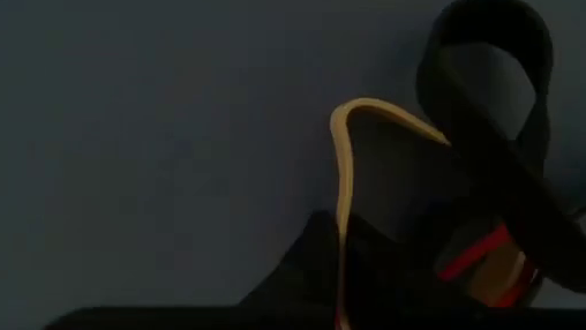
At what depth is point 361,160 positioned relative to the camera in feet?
0.364

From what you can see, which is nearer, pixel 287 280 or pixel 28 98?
pixel 287 280

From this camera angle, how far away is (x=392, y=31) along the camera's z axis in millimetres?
100

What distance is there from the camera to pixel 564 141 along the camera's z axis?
10.5 cm

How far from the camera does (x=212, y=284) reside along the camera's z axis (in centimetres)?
12.5

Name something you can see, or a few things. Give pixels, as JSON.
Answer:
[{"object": "red band", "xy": [474, 261]}, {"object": "black band", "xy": [488, 83]}, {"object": "tan band", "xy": [340, 164]}]

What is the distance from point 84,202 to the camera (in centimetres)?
12.0

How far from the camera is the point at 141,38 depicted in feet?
0.345

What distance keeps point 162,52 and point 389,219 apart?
83mm

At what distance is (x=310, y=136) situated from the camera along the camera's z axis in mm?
109

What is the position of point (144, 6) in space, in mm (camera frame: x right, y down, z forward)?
(-40, -43, 103)

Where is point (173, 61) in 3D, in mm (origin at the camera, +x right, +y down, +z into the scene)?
(-34, -29, 106)

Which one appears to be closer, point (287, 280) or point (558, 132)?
point (287, 280)

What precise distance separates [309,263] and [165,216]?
0.064 m

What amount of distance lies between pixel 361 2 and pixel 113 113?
7.8 cm

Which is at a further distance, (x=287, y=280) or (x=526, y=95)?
(x=526, y=95)

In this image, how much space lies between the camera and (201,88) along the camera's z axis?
10.8 cm

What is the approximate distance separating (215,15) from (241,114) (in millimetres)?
28
